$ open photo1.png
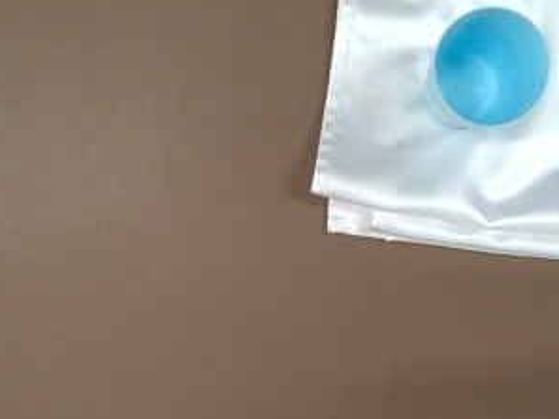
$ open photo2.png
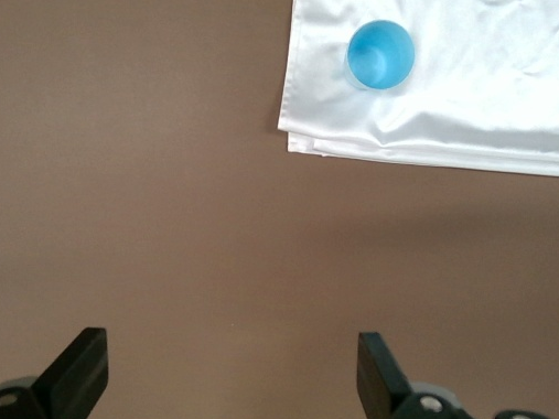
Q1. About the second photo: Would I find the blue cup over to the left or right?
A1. right

